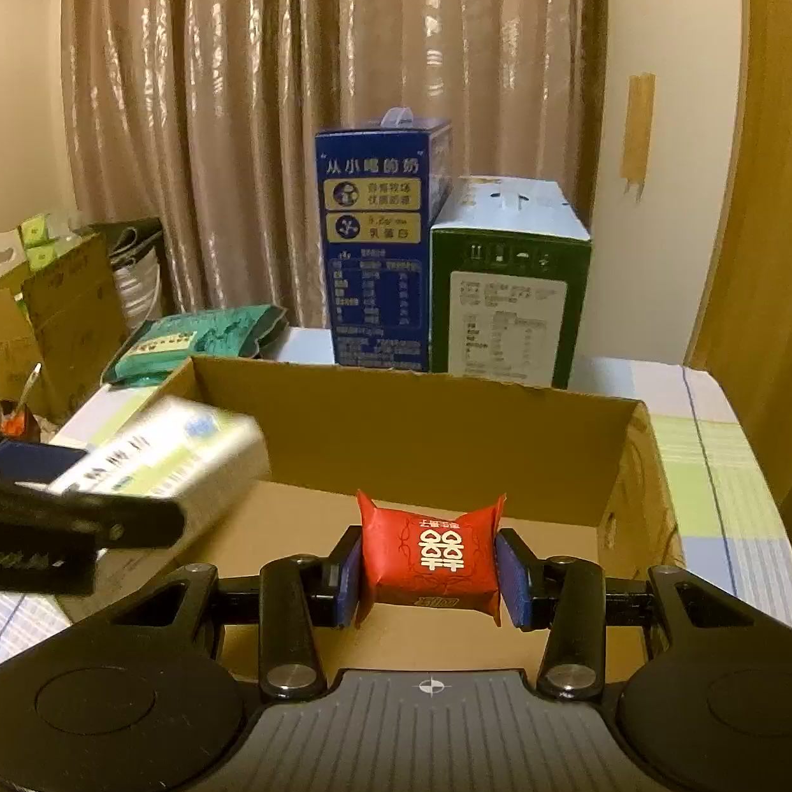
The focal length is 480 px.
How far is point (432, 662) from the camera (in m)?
0.28
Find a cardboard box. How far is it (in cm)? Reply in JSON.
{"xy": [511, 250], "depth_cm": 34.2}
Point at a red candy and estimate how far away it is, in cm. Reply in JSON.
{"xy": [419, 561], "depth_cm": 12.3}
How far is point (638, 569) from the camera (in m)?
0.24
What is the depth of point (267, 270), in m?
1.39
